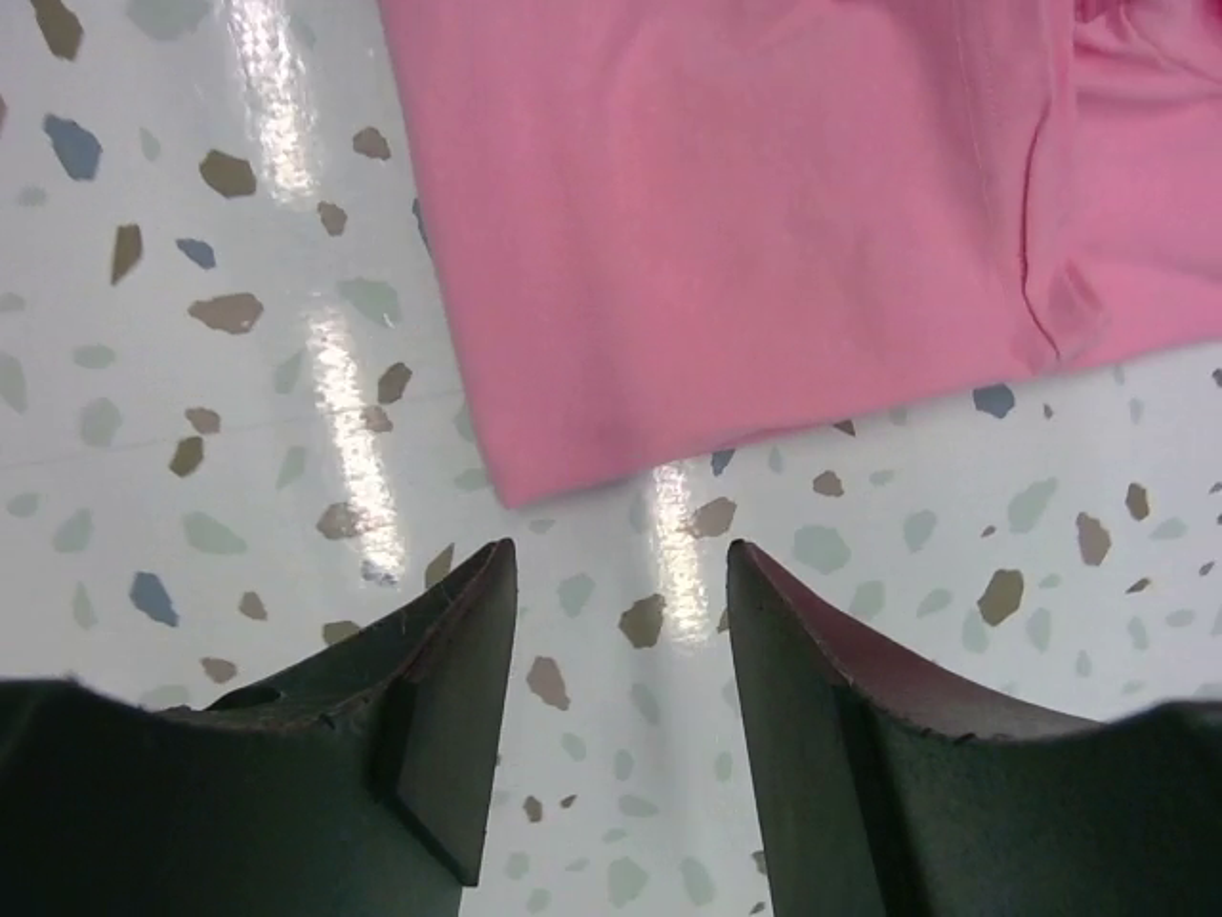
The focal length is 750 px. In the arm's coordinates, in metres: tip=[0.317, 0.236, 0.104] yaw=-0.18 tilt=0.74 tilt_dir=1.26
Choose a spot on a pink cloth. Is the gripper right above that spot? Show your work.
Pink cloth: at (722, 220)
Going straight down, the gripper lands at: (590, 484)
Error right in the picture ≈ 0.042 m
Error up in the picture ≈ 0.082 m
Picture right, in the arm's axes = (cos(yaw), sin(yaw)) = (cos(-0.18), sin(-0.18)) = (0.984, -0.179)
Picture up, in the arm's axes = (-sin(yaw), cos(yaw)) = (0.179, 0.984)
Move = error right × picture right + error up × picture up = 0.042 × (0.984, -0.179) + 0.082 × (0.179, 0.984) = (0.056, 0.073) m
Goal = tip + move = (0.317, 0.236) + (0.056, 0.073) = (0.373, 0.309) m
Length of the move = √(0.056² + 0.073²) = 0.092 m
Lined up (within 0.02 m)? 0.092 ≥ 0.02, so no
